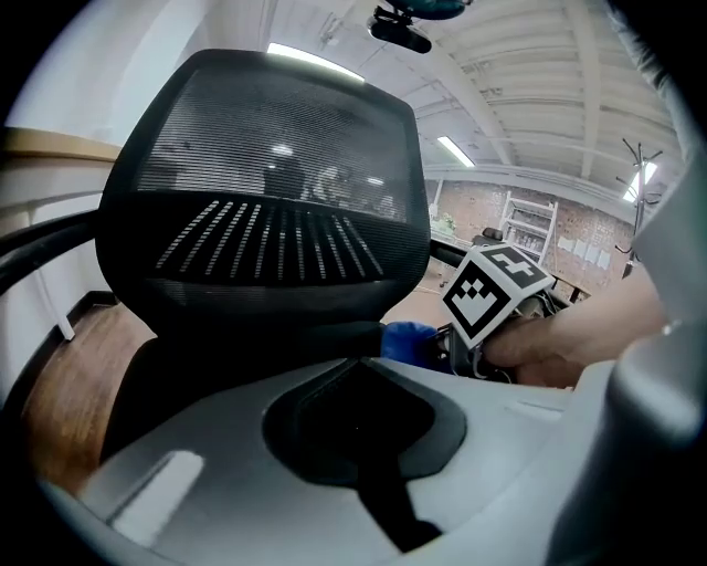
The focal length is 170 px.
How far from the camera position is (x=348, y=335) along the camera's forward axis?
30.9 centimetres

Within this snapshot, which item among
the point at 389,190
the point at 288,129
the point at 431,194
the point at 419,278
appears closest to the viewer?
the point at 288,129

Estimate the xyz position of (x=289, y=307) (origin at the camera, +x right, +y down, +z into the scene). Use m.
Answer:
(-0.106, 0.050, 0.262)

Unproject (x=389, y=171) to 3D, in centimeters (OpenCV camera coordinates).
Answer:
(6.0, -18.1, 25.3)

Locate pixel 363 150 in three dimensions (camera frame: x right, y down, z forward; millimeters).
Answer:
(16, -208, 234)

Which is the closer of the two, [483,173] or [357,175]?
[357,175]

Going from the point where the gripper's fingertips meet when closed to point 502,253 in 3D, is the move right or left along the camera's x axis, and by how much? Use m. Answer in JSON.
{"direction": "right", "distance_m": 0.133}

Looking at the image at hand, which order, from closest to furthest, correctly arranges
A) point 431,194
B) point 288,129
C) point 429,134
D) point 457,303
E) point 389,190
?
point 457,303 → point 288,129 → point 389,190 → point 429,134 → point 431,194

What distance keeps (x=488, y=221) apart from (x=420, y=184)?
4575mm

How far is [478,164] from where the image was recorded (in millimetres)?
3050

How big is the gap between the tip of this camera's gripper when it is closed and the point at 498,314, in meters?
0.11

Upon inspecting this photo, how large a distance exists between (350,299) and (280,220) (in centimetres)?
17.4

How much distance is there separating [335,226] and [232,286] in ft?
0.55

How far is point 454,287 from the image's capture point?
14.9 centimetres

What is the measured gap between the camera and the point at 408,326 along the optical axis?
0.859ft

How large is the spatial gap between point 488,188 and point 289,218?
505.8cm

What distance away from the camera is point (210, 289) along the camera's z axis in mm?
182

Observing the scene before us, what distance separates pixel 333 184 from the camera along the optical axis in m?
0.22

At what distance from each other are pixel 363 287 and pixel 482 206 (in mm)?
4841

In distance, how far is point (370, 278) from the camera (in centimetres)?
27.7

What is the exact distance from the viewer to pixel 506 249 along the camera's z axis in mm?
133

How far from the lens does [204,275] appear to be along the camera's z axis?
0.17m

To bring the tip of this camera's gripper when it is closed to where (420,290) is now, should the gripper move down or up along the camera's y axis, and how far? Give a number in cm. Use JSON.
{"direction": "down", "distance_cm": 9.7}

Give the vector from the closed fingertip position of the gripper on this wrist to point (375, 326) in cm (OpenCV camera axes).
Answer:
(3.7, 5.3, 24.3)

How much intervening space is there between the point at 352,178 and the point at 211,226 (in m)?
0.20
